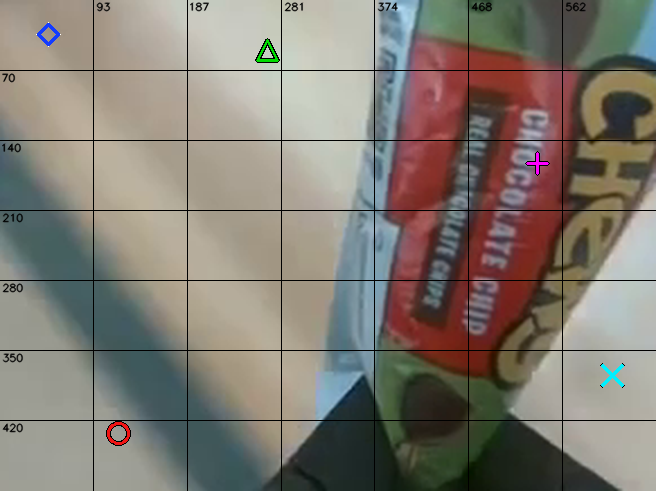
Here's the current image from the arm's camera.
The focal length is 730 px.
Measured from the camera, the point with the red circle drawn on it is 22.0 centimetres away.
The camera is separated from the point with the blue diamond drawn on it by 25.9 centimetres.
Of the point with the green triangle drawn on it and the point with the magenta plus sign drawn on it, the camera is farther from the point with the green triangle drawn on it.
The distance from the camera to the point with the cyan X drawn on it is 19.1 centimetres.
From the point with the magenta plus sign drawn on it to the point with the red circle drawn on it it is 18.9 centimetres.
